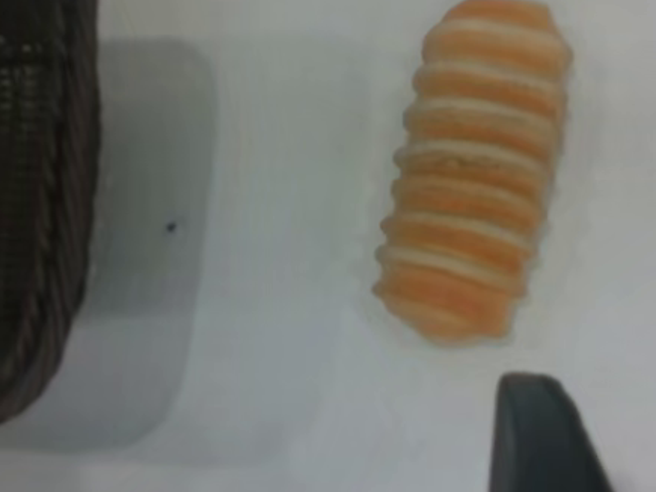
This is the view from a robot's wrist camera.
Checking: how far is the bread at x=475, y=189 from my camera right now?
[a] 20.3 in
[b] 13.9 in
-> b
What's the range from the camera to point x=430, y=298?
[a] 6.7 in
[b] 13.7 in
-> b
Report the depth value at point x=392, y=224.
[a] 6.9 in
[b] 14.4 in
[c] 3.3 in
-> b
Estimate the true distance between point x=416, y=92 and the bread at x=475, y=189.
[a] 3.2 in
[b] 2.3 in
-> b
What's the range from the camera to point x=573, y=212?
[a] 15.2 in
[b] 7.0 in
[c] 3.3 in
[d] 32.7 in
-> a
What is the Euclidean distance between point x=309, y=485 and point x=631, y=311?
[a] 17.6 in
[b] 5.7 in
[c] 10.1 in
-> b
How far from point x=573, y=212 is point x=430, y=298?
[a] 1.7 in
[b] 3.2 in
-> b
